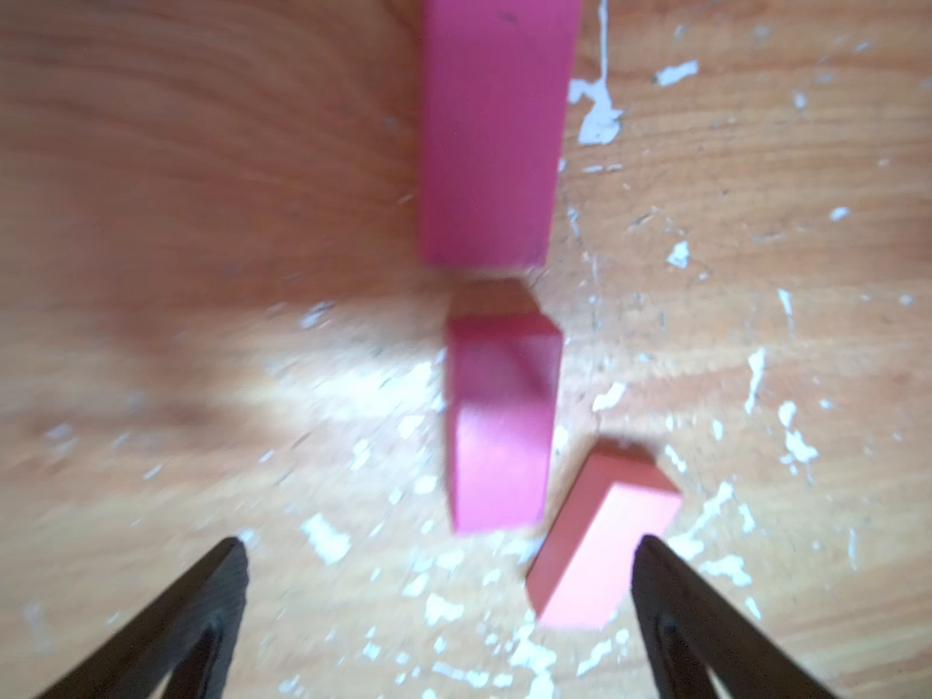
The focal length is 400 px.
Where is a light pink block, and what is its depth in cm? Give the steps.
Pixel: (623, 502)
Edges: (553, 627), (645, 461)
Size in the image = sqrt((645 - 553)**2 + (627 - 461)**2) = 190 px
True size ~ 6.4 cm
Depth = focal length * true size / size in the image = 400 * 6.4 / 190 = 13.5 cm
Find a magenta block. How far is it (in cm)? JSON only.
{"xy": [497, 46], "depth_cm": 7.3}
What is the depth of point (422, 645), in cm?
15.7
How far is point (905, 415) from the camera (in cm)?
15.2
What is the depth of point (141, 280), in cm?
9.2
